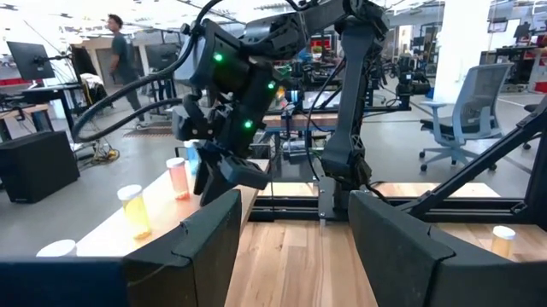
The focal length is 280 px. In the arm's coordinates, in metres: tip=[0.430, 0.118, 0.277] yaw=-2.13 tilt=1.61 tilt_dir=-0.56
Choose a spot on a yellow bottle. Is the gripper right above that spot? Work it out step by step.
Yellow bottle: at (135, 209)
Going straight down, the gripper lands: below the picture
Offset right in the picture ≈ -0.183 m
Offset up in the picture ≈ 0.189 m
Picture right, in the arm's axes = (cos(yaw), sin(yaw)) = (cos(-2.13), sin(-2.13)) = (-0.531, -0.848)
Picture up, in the arm's axes = (-sin(yaw), cos(yaw)) = (0.848, -0.531)
Move = offset right × picture right + offset up × picture up = -0.183 × (-0.531, -0.848) + 0.189 × (0.848, -0.531) = (0.257, 0.055) m
Goal = tip + move = (0.430, 0.118) + (0.257, 0.055) = (0.687, 0.173) m
Length of the move = √(0.257² + 0.055²) = 0.263 m
Lined up (within 0.02 m)? 0.263 ≥ 0.02, so no
